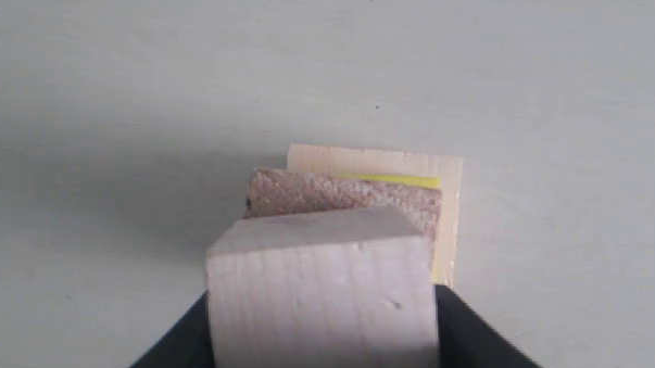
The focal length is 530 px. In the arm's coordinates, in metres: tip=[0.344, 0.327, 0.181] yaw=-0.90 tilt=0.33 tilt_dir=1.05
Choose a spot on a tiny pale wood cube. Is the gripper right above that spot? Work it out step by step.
Tiny pale wood cube: at (322, 312)
Going straight down, the gripper lands at: (328, 329)
Gap right in the picture ≈ 0.002 m
Gap up in the picture ≈ 0.014 m
Picture right, in the arm's axes = (cos(yaw), sin(yaw)) = (cos(-0.90), sin(-0.90)) = (0.622, -0.783)
Picture up, in the arm's axes = (-sin(yaw), cos(yaw)) = (0.783, 0.622)
Move = gap right * picture right + gap up * picture up = 0.002 * (0.622, -0.783) + 0.014 * (0.783, 0.622) = (0.012, 0.007) m
Goal = tip + move = (0.344, 0.327) + (0.012, 0.007) = (0.356, 0.334) m
Length of the move = sqrt(0.012^2 + 0.007^2) = 0.014 m
Lined up (within 0.02 m)? 0.014 < 0.02, so yes
